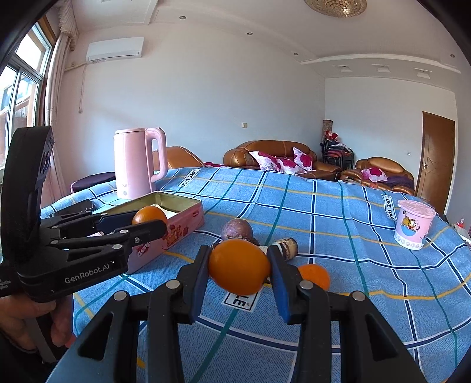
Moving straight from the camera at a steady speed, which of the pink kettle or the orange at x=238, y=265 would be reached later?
the pink kettle
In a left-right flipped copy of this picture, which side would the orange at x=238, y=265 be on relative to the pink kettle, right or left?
left
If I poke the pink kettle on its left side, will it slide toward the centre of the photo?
yes
